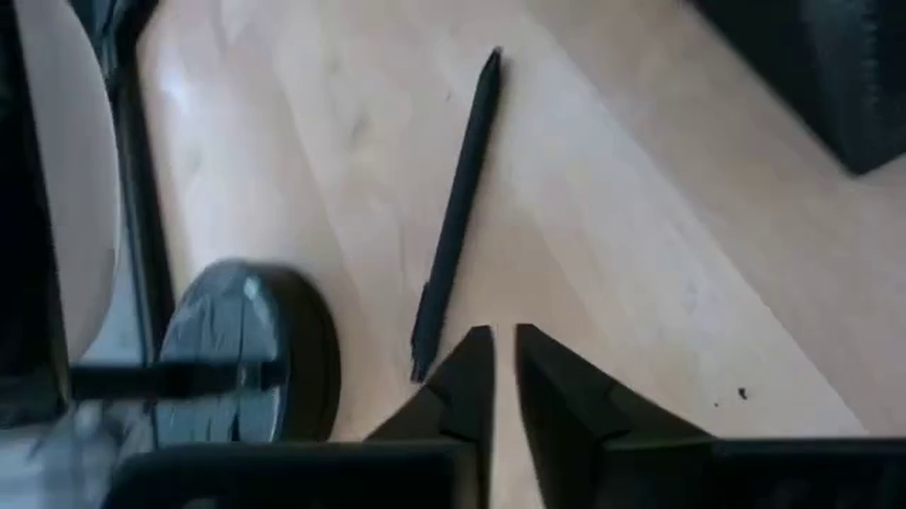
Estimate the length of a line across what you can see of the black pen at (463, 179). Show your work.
Real span ≈ 14.8 cm
Opposite edges: (415, 381), (496, 48)
Span in the image = sqrt((496 - 415)^2 + (381 - 48)^2) = 343 px
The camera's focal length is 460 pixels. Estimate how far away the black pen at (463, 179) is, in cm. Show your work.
Distance = focal length * real span / span in the image = 460 * 14.8 / 343 = 19.8 cm
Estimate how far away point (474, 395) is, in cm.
7.1
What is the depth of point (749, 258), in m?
0.14
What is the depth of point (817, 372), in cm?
12.4
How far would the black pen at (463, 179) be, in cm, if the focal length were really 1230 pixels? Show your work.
Distance = focal length * real span / span in the image = 1230 * 14.8 / 343 = 53.1 cm
